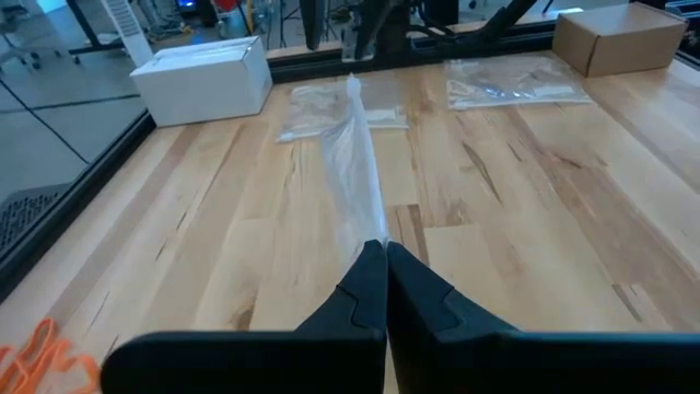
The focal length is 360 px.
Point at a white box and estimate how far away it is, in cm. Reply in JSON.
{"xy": [202, 82], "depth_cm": 47.0}
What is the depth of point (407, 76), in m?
0.53
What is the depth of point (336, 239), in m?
0.30
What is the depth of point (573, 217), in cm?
28.3
